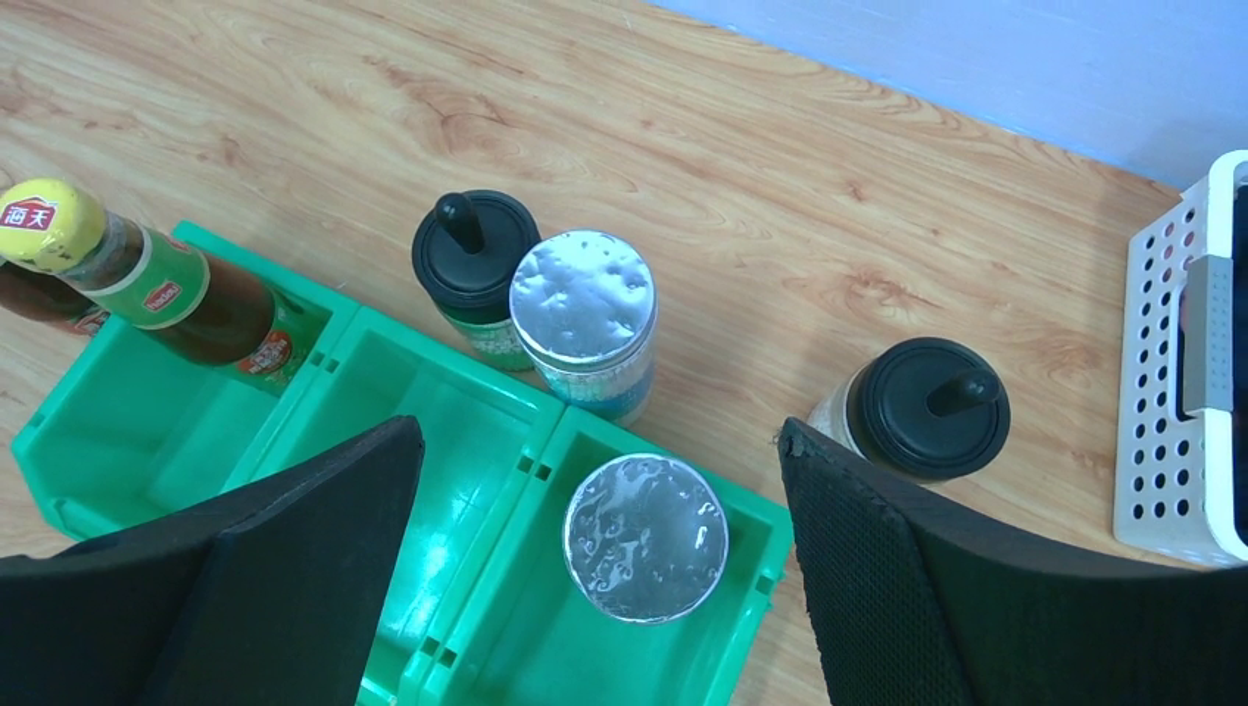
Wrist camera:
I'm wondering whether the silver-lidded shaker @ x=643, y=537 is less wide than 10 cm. yes
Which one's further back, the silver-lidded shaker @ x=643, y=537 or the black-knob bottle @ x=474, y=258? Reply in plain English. Of the two, the silver-lidded shaker @ x=643, y=537 and the black-knob bottle @ x=474, y=258, the farther is the black-knob bottle.
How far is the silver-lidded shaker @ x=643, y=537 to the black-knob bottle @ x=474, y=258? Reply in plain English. Measured point to point, the silver-lidded shaker @ x=643, y=537 and the black-knob bottle @ x=474, y=258 are 6.1 in apart.
